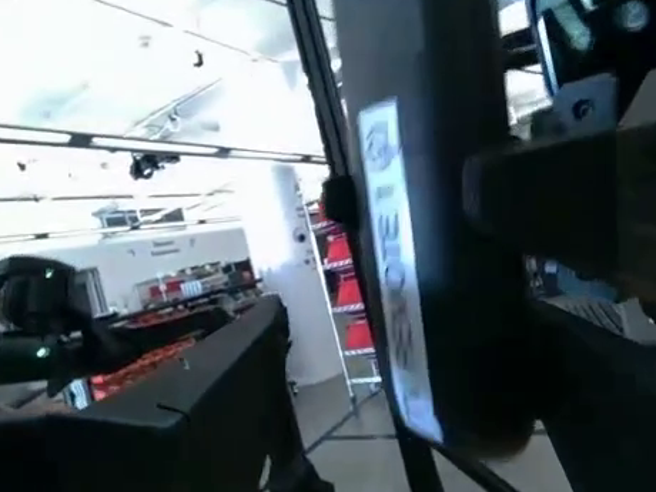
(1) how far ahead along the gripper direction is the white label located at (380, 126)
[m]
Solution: Along the tool axis, the white label located at (380, 126) sits beyond the tool tip by 0.007m.
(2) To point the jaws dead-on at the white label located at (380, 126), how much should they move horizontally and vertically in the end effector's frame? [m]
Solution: Aligning the claw with the white label located at (380, 126) in the tool frame takes 0.007m left and 0.043m up.
